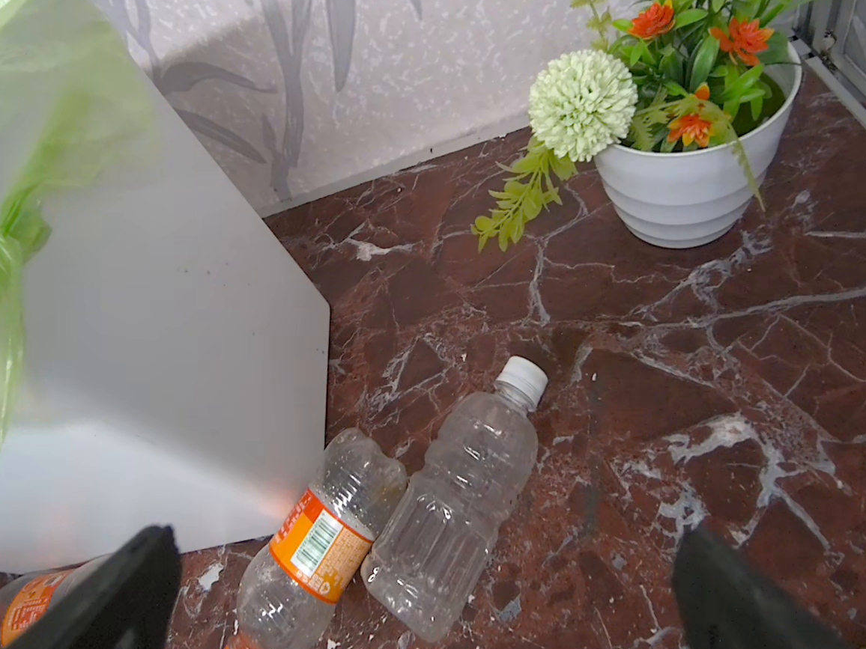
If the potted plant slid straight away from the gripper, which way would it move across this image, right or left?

right

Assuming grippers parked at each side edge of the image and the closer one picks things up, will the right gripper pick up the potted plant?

yes

